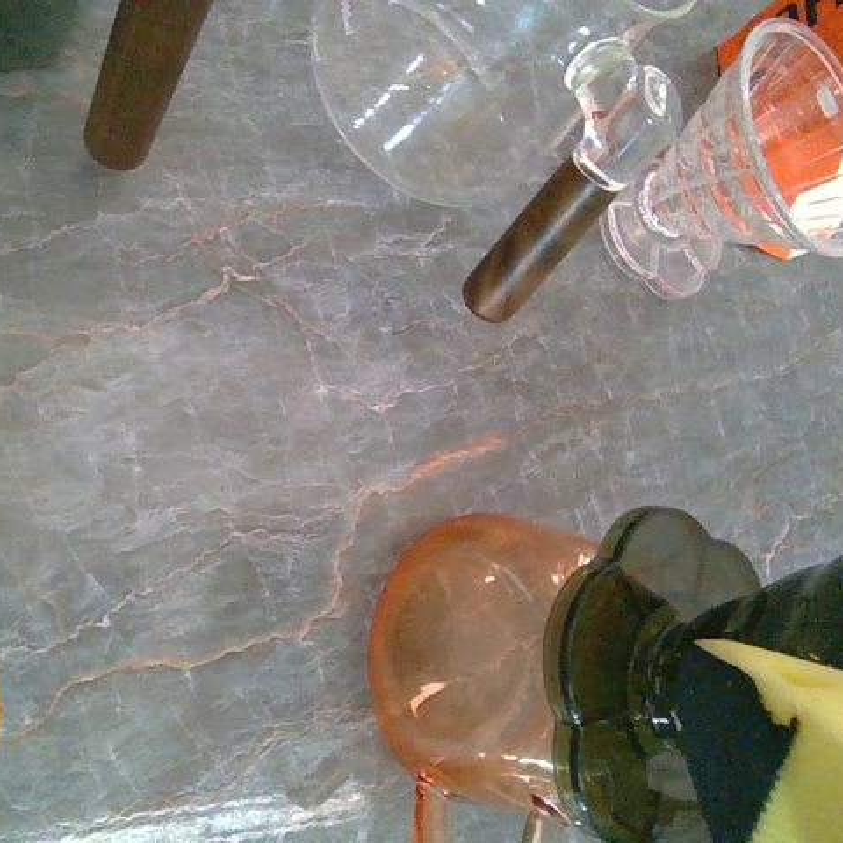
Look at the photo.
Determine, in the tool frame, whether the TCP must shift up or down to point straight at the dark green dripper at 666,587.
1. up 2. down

2

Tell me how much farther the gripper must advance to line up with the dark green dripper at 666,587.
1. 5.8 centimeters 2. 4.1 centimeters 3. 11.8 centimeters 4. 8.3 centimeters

4

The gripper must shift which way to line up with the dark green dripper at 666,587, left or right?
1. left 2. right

2

